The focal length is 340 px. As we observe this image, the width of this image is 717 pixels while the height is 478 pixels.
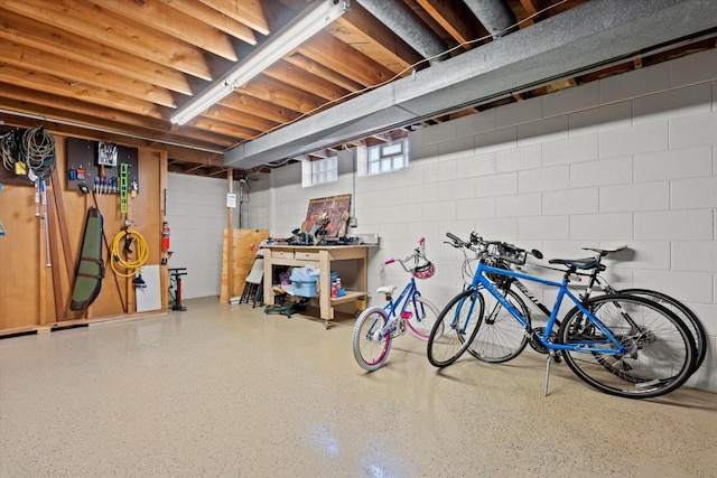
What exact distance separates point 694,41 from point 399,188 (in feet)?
8.95

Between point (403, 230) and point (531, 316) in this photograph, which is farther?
point (403, 230)

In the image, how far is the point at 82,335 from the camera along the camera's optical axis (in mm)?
3863

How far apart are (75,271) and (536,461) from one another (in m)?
5.24

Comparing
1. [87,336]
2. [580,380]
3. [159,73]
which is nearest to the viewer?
[580,380]

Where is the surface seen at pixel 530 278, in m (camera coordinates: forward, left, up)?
(2.68, -1.37, -0.31)

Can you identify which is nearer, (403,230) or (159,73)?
(159,73)

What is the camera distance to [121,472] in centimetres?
158

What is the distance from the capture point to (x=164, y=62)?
109 inches

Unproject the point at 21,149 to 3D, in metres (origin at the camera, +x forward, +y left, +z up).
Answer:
(3.74, 3.74, 1.00)

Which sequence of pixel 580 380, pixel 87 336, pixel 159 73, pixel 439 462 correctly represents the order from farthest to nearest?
pixel 87 336 → pixel 159 73 → pixel 580 380 → pixel 439 462

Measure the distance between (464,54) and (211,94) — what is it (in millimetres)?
2305

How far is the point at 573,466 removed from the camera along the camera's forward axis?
164 centimetres

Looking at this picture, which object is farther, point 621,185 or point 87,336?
point 87,336

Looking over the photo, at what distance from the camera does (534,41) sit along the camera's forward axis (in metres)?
2.21

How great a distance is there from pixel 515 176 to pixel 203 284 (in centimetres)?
568

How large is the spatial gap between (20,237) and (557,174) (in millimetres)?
5835

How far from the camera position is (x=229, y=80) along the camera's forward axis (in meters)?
2.94

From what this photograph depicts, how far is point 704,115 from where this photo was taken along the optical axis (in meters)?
2.41

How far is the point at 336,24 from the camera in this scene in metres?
2.33

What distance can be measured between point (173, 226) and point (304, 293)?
3296 millimetres

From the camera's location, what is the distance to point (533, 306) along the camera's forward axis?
315 cm

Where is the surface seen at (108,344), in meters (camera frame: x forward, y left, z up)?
(3.52, 2.61, -1.10)
